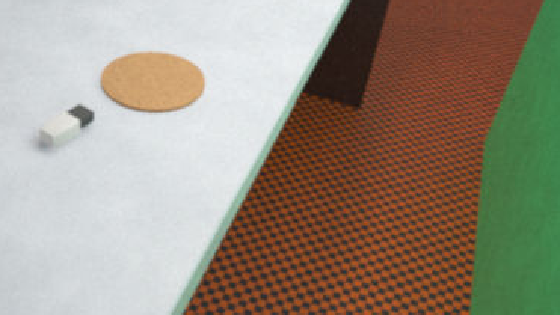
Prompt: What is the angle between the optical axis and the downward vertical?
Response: 51 degrees

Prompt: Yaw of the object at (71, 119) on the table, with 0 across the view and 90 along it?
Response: 59 degrees

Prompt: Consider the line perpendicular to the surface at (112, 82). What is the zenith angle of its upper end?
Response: 1 degree

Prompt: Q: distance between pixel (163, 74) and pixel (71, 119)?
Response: 4.6 inches

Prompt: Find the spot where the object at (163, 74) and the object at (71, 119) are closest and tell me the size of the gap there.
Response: 1.4 inches

